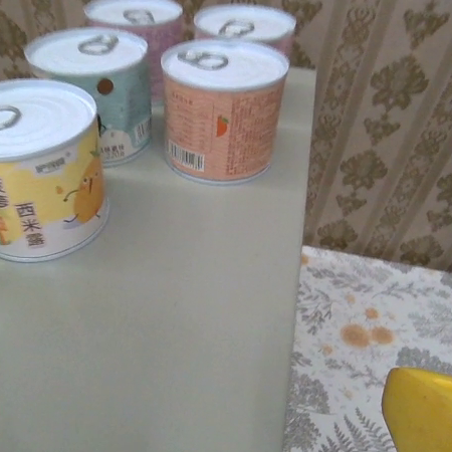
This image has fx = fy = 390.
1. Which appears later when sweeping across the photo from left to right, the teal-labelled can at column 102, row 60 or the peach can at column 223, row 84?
the peach can
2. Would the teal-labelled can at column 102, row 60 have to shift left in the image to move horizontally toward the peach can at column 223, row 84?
no
